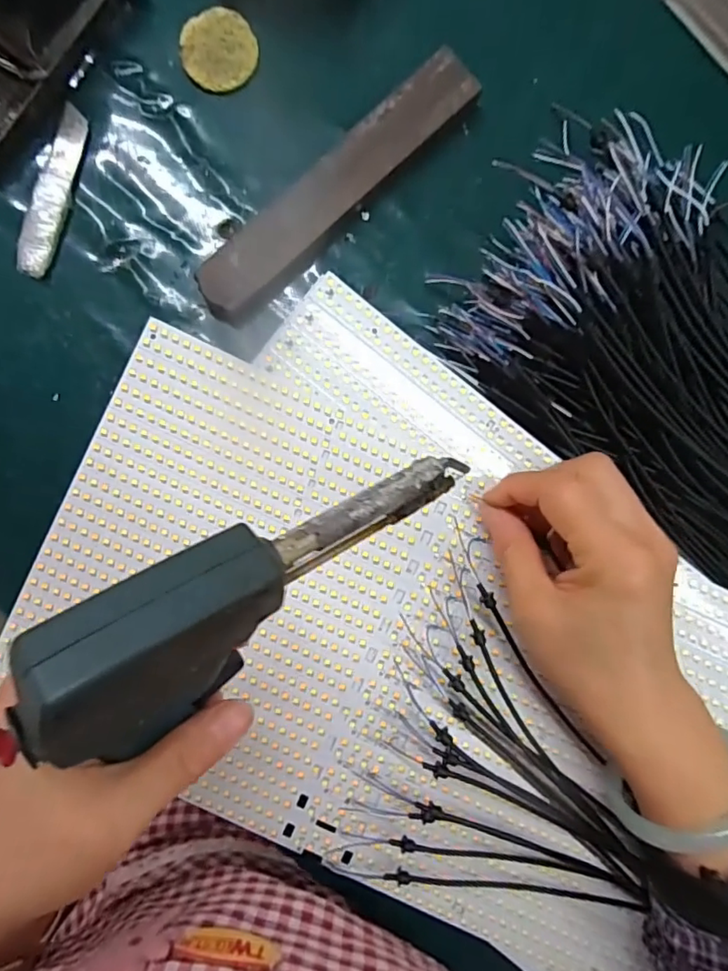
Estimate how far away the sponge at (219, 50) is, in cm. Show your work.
Edges: (219, 6), (219, 94)
Physical span: about 5.3 cm
Span in pixels = 94 - 6 = 88 px
Focal length: about 540 px
Depth = focal length * physical span / span in pixels = 540 * 5.3 / 88 = 32.5 cm
